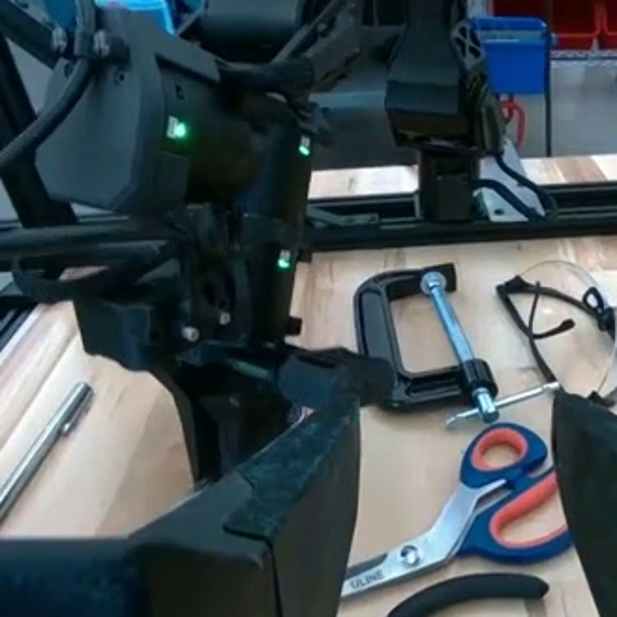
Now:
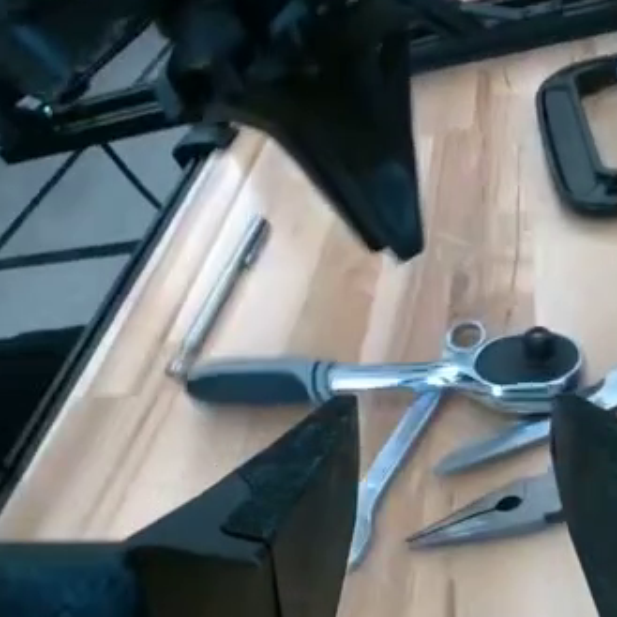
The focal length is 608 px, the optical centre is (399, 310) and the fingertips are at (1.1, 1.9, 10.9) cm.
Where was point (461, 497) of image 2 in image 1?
out of view
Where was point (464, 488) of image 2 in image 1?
out of view
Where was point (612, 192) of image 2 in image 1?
[410, 392]
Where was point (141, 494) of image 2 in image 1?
out of view
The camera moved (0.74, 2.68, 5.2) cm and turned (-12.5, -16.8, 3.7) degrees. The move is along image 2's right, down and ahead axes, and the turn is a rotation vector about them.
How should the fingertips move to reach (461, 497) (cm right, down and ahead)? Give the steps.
Match in image 1: out of view, so can't triangulate
Estimated depth ≈ 24.3 cm
Right of the camera = (x − centre x) × depth / focal length = (461 − 399) × 24.3 / 608 = 2.5 cm
Down from the camera = (y − centre y) × depth / focal length = (497 − 310) × 24.3 / 608 = 7.5 cm
Offset = (right, down, depth) − fingertips = (2.5, 7.5, 24.3) − (1.1, 1.9, 10.9) = (1.4, 5.6, 13.4) cm
Between the fingers? no
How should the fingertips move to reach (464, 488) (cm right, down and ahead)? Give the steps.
Match in image 1: out of view, so can't triangulate
Estimated depth ≈ 24.5 cm
Right of the camera = (x − centre x) × depth / focal length = (464 − 399) × 24.5 / 608 = 2.6 cm
Down from the camera = (y − centre y) × depth / focal length = (488 − 310) × 24.5 / 608 = 7.2 cm
Offset = (right, down, depth) − fingertips = (2.6, 7.2, 24.5) − (1.1, 1.9, 10.9) = (1.5, 5.3, 13.6) cm
Between the fingers? no
